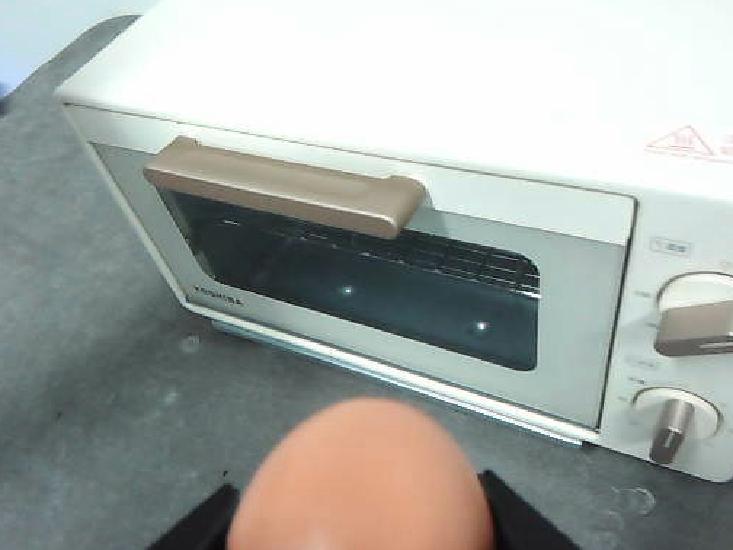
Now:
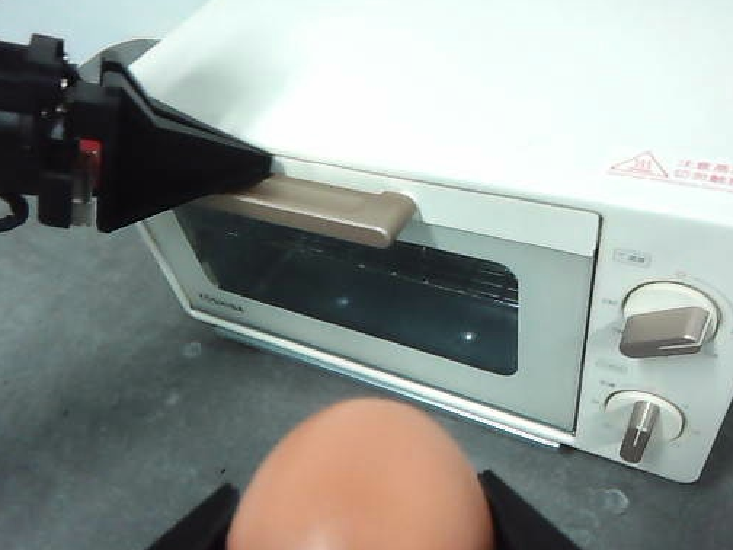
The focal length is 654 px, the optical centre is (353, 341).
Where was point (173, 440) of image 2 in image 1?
[172, 441]
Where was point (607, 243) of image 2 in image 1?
[642, 231]
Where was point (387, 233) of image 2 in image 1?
[394, 222]
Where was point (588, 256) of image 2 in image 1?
[620, 245]
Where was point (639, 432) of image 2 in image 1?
[672, 433]
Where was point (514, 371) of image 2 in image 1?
[532, 367]
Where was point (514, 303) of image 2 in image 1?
[532, 292]
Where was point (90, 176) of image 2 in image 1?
moved
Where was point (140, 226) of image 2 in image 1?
[130, 214]
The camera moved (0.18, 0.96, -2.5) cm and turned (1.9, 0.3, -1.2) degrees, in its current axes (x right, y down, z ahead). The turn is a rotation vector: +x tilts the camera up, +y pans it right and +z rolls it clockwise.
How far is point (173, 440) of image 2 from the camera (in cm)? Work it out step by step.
Same point in image 1: (172, 441)
Lens distortion: small
Corrected for the turn = (172, 441) rotated by (-1.9, -0.3, 1.2) degrees = (165, 460)
Disparity in y = 460 - 440 = 20 px
Pixels from centre = 460 - 341 = 119 px
Depth = (focal length * move down - pixels from centre * move ahead) / disparity = (654 * 0.96 - 119 * (-2.5)) / 20 = (627.84 - (-297.5)) / 20 = 925.34 / 20 = 46.3 cm
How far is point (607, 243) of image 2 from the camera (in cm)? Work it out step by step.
Same point in image 1: (642, 231)
Lens distortion: small
Corrected for the turn = (642, 231) rotated by (-1.9, -0.3, 1.2) degrees = (639, 259)
Disparity in x = 639 - 607 = 32 px
Pixels from centre = 639 - 353 = 286 px
Depth = (focal length * move right - pixels from centre * move ahead) / disparity = (654 * 0.18 - 286 * (-2.5)) / 32 = (117.72 - (-715)) / 32 = 832.72 / 32 = 26.0 cm
